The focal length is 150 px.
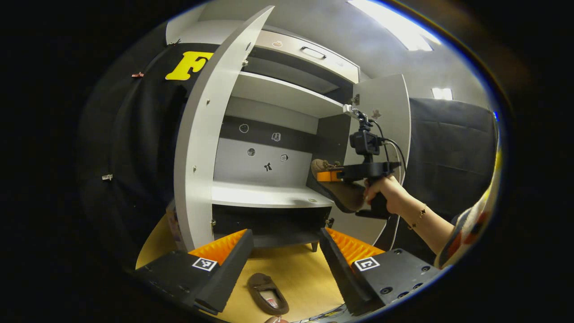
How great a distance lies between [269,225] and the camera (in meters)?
0.621

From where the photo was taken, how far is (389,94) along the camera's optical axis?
351 millimetres

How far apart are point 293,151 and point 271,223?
0.435 m

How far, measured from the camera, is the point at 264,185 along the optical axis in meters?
0.669

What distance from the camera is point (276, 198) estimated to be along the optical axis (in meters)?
0.531

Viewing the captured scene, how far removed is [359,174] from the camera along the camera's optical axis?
0.841 feet

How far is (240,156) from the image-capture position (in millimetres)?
667

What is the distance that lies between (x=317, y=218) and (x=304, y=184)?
0.805ft

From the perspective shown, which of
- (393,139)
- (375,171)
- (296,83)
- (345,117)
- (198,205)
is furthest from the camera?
(296,83)

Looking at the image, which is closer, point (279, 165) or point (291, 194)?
point (291, 194)

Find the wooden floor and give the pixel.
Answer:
(296, 273)

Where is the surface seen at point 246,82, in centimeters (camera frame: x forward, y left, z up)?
(43.7, 14.7, 34.3)

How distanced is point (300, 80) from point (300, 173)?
0.590m

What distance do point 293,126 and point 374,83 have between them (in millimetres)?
480

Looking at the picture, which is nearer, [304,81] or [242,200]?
[242,200]

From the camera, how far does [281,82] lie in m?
0.430

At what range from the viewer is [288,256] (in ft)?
1.832

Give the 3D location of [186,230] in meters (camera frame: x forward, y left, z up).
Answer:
(0.140, 0.136, -0.102)
